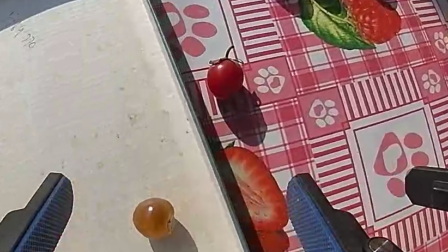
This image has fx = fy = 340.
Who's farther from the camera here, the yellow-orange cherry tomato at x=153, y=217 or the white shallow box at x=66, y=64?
the white shallow box
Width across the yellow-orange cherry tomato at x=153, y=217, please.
2.3 cm
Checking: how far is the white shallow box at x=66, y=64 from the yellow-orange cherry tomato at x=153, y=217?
11.3 cm
